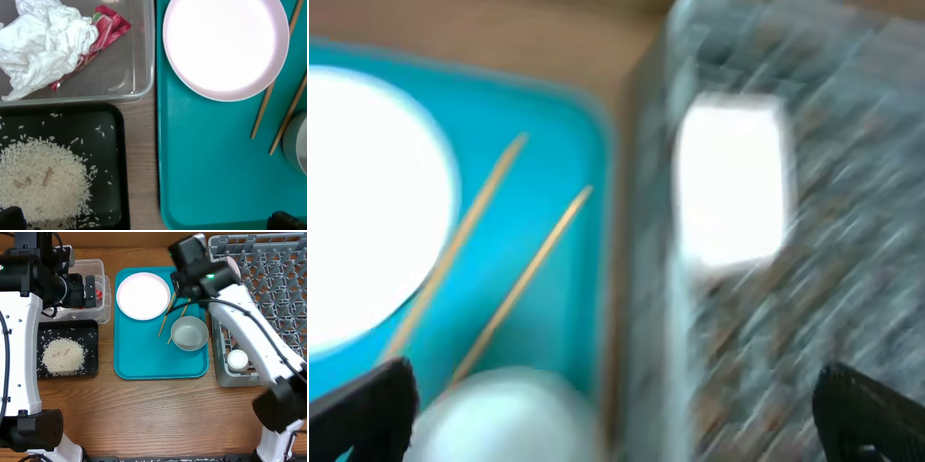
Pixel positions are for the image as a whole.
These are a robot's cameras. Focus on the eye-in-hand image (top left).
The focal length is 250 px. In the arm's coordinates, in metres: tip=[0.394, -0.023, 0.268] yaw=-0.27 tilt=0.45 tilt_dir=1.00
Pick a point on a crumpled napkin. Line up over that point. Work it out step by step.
Crumpled napkin: at (37, 37)
Where the gripper would land: (119, 149)
Offset right in the picture: about -0.101 m
Offset up in the picture: about 0.138 m
Picture right, in the arm's axes = (cos(yaw), sin(yaw)) = (cos(-0.27), sin(-0.27)) = (0.964, -0.267)
Picture up, in the arm's axes = (-sin(yaw), cos(yaw)) = (0.267, 0.964)
Move = offset right * picture right + offset up * picture up = -0.101 * (0.964, -0.267) + 0.138 * (0.267, 0.964) = (-0.061, 0.160) m
New position = tip + move = (0.394, -0.023) + (-0.061, 0.160) = (0.333, 0.137) m
Length of the move = sqrt((-0.061)^2 + 0.160^2) = 0.171 m
Already lined up (within 0.02 m)? 0.171 >= 0.02, so no
